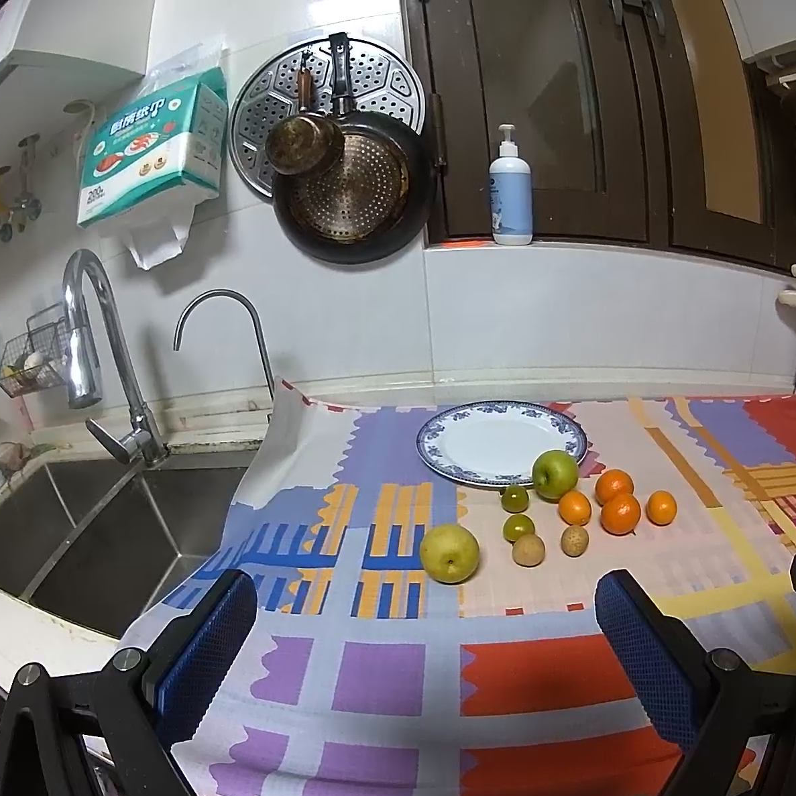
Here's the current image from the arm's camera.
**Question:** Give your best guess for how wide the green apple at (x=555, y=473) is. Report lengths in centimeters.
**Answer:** approximately 5.1 centimeters

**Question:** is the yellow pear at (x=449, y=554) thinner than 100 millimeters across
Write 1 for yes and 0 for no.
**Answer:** 1

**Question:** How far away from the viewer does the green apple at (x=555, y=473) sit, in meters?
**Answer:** approximately 0.393 meters

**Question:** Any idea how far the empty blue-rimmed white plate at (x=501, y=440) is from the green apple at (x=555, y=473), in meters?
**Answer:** approximately 0.154 meters

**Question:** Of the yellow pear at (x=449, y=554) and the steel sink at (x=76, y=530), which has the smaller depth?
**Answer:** the yellow pear

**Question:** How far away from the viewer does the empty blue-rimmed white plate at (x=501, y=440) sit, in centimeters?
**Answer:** approximately 54.0 centimeters

